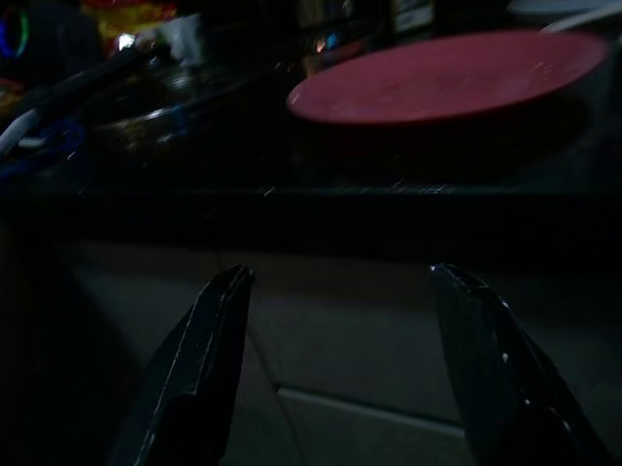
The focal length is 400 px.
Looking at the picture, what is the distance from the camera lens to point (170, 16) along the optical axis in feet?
2.243

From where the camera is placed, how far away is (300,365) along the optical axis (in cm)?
35.3

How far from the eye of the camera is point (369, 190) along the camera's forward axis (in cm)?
19.9

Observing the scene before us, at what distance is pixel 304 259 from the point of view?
0.893ft

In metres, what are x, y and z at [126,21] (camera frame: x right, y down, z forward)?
(-0.316, -0.342, 0.657)

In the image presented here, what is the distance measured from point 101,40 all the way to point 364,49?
0.489 meters

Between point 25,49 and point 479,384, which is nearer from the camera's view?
point 479,384

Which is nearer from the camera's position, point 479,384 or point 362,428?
point 479,384

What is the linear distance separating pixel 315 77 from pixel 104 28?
514mm

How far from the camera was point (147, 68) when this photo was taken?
20.41 inches

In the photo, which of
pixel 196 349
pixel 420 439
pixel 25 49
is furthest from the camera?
pixel 25 49

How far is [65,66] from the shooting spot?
0.594 meters

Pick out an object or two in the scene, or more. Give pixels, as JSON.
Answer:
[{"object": "plate", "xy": [448, 75]}]

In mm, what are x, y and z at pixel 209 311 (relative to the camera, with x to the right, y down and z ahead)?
(-22, 17, 81)

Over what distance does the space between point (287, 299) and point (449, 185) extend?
0.541 ft

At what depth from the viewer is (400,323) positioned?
273mm

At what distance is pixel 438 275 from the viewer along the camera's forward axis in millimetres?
104

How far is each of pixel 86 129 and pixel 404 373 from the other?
405mm
